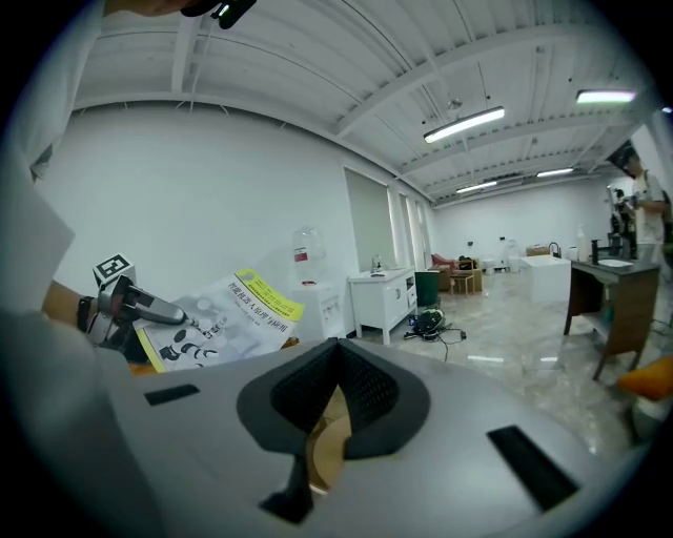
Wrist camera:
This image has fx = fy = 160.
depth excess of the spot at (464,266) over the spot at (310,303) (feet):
6.3
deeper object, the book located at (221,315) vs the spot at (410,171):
spot at (410,171)
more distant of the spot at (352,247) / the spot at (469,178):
spot at (469,178)
